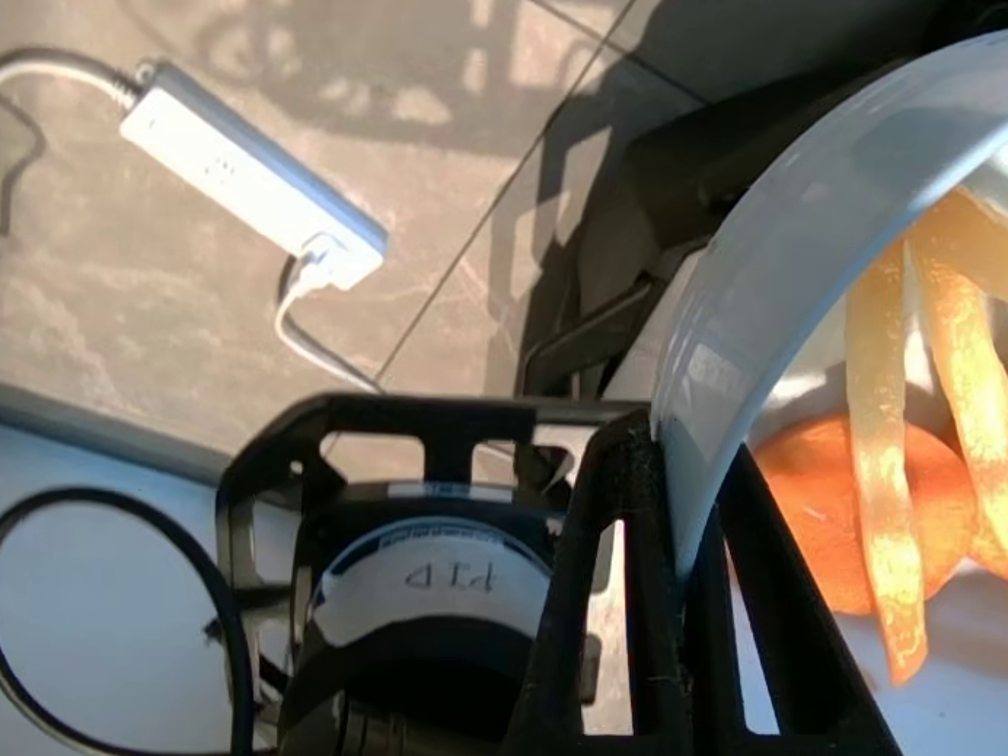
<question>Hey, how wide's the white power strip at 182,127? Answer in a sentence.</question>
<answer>The real width of the white power strip at 182,127 is roughly 6.5 cm.</answer>
